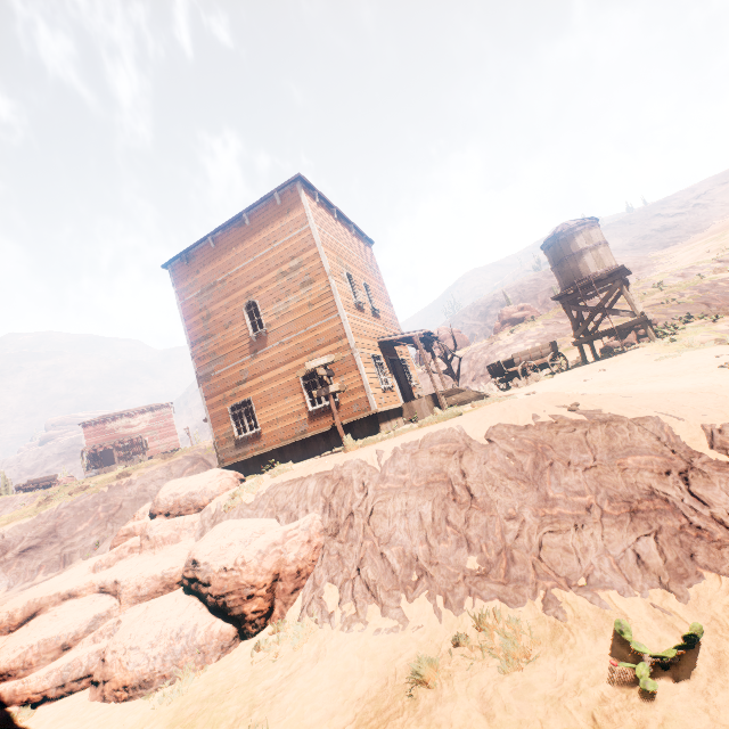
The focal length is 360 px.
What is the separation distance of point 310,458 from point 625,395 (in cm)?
1111

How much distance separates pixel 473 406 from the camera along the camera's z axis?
10.1 metres

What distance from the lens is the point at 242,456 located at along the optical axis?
15992mm

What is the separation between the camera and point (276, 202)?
616 inches

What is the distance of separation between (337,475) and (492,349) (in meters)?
28.9

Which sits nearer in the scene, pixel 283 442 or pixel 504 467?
pixel 504 467

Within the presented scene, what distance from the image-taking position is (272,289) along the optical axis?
15.6 m

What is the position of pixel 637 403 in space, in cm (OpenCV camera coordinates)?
(464, 67, 620)

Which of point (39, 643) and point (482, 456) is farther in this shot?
point (39, 643)

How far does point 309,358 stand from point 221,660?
10117 mm

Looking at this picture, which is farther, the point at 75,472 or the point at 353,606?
the point at 75,472

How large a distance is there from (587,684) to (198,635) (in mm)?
5974

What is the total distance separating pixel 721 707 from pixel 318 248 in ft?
48.4

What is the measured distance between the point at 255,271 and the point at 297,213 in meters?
3.08

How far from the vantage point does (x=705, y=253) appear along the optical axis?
44438mm

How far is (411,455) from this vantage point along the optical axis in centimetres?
745

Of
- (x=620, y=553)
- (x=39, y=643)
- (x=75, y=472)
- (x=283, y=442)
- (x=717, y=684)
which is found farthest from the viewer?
(x=75, y=472)

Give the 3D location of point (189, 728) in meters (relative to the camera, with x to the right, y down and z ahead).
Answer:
(-2.23, 4.64, 4.65)

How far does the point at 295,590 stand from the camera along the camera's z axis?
6.62 meters

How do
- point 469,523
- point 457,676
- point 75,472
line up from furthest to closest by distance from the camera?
1. point 75,472
2. point 469,523
3. point 457,676

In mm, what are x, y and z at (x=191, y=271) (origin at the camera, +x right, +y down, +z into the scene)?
(-8263, -4445, 17453)

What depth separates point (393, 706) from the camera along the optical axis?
390cm

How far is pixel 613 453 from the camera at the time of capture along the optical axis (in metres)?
5.38
